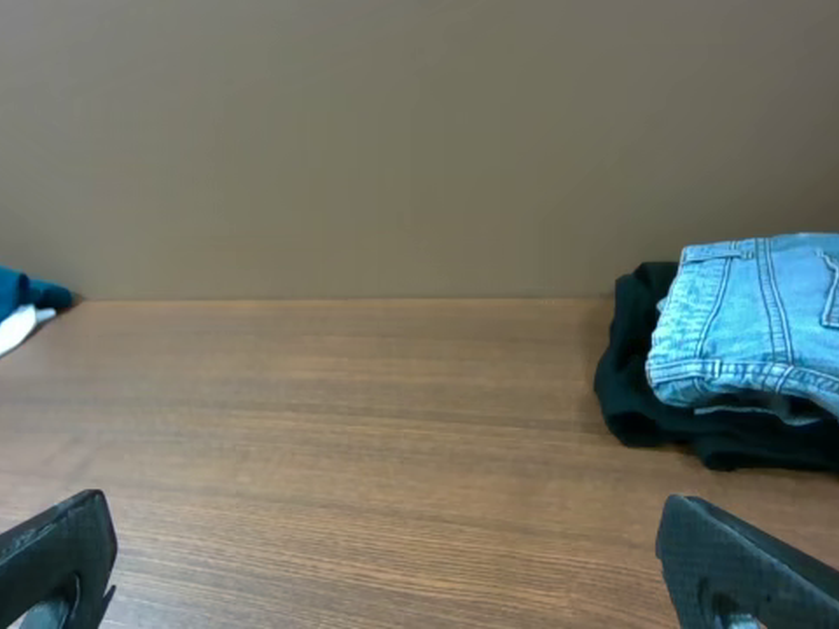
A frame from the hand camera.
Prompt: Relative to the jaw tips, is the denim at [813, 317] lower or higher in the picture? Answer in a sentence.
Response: In the picture, the denim at [813, 317] appears higher than the jaw tips.

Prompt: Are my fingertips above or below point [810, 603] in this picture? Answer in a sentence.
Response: The fingertips appear above point [810, 603] in the picture.

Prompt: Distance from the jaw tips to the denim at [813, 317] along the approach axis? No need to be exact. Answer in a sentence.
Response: It's 254 mm.

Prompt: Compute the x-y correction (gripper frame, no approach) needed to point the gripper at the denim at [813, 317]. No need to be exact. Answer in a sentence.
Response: In gripper coordinates, pointing the fingers straight at the denim at [813, 317] calls for a shift of 262 mm to the right and 80 mm down.

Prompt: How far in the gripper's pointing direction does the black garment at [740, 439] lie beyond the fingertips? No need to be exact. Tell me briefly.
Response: 217 mm from the fingertips.

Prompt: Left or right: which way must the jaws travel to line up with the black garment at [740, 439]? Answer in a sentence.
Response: The answer is right.

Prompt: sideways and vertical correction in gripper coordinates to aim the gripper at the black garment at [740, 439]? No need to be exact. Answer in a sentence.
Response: You'd move 212 mm to the right and 147 mm down.

